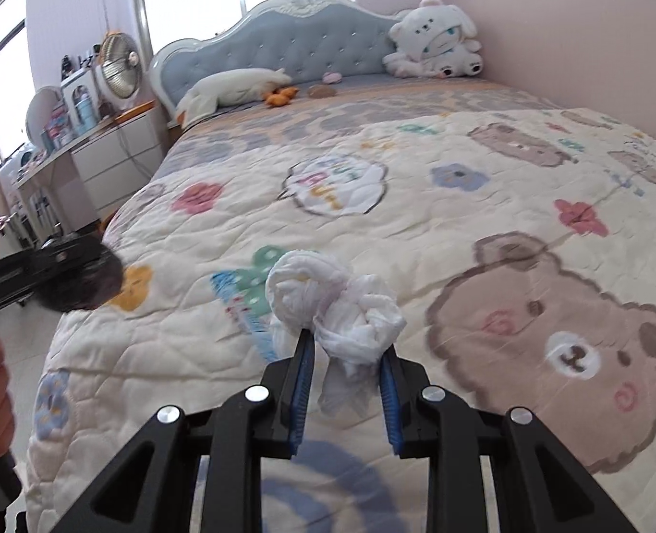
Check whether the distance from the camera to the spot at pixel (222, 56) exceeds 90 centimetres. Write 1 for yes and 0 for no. 1
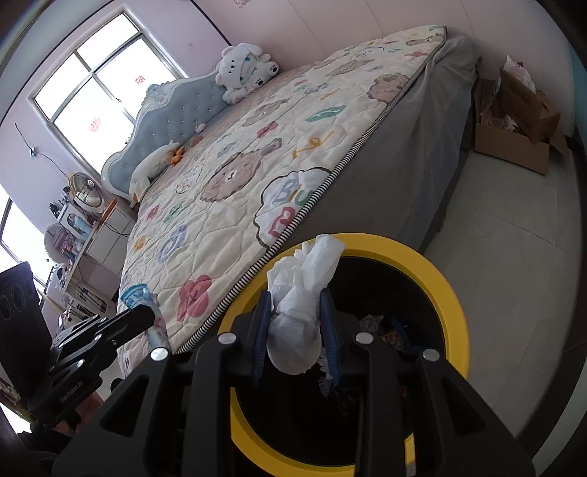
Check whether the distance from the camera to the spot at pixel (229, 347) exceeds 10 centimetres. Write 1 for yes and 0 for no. 0
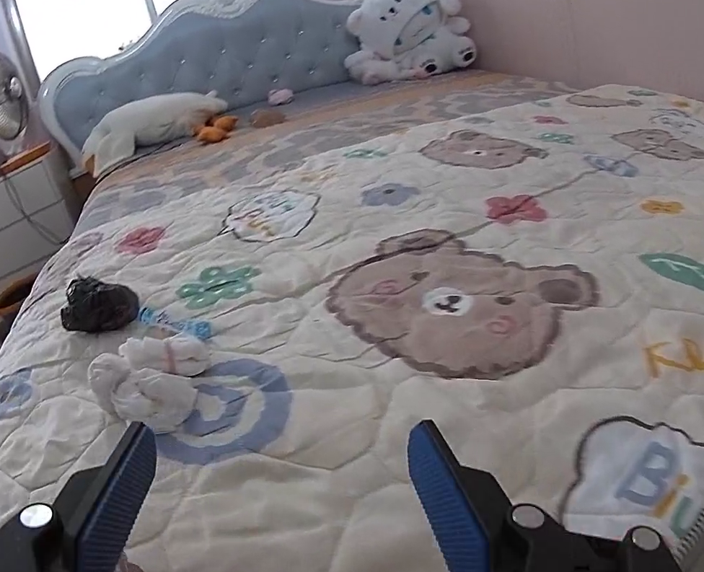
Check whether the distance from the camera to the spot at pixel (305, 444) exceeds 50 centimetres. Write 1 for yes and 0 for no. 0
